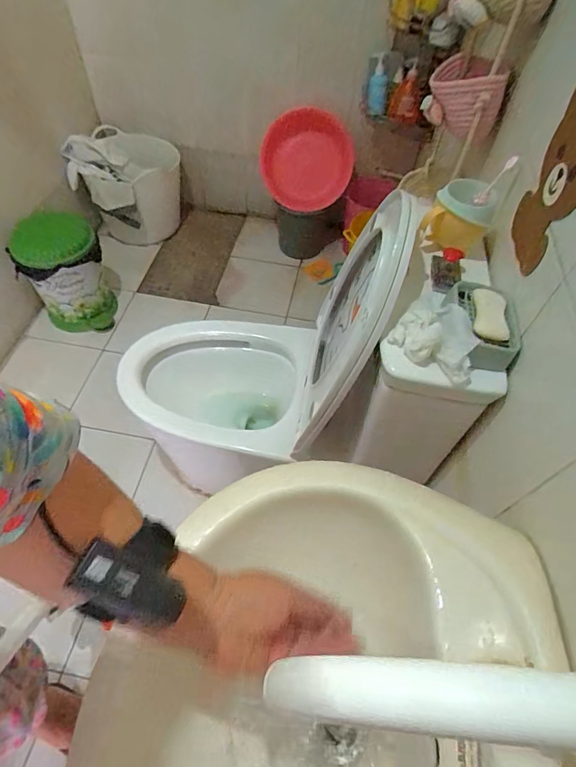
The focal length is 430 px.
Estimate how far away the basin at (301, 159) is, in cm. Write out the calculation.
Endpoints: (307, 106), (307, 213)
True size ≈ 42.0 cm
Apparent size = 213 − 106 = 107 px
Distance from the camera = focal length × true size / apparent size = 430 × 42.0 / 107 = 168.8 cm
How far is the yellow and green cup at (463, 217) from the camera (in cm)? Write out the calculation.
Endpoints: (479, 180), (441, 251)
True size ≈ 12.7 cm
Apparent size = √((479 − 441)² + (251 − 180)²) = 81 px
Distance from the camera = focal length × true size / apparent size = 430 × 12.7 / 81 = 67.4 cm
